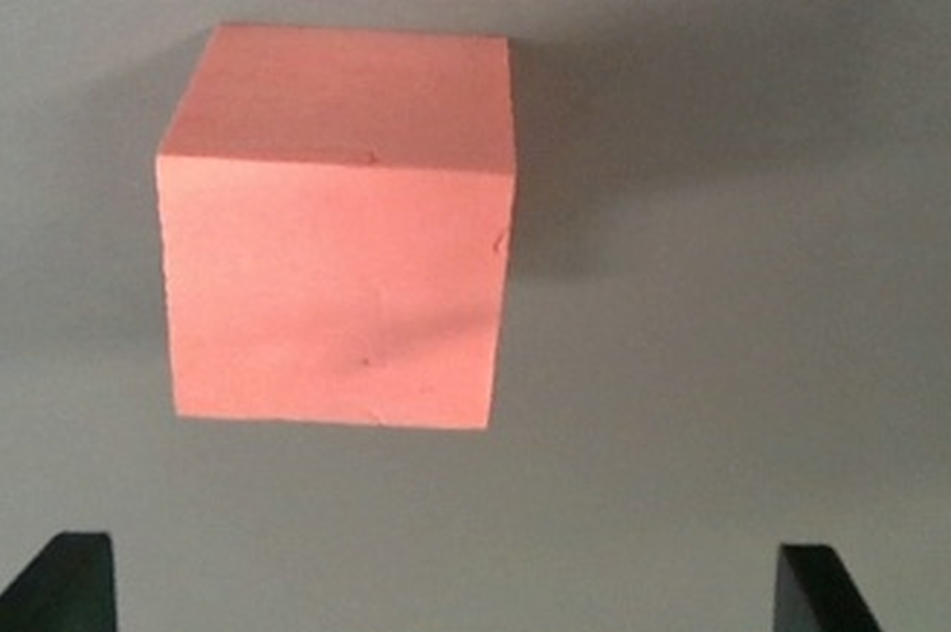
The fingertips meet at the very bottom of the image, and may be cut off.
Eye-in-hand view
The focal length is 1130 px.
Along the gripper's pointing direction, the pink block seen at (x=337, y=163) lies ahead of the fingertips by 3.5 cm.
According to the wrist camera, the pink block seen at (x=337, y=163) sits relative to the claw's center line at 6.2 cm up.
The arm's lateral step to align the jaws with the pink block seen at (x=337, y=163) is 2.0 cm to the left.
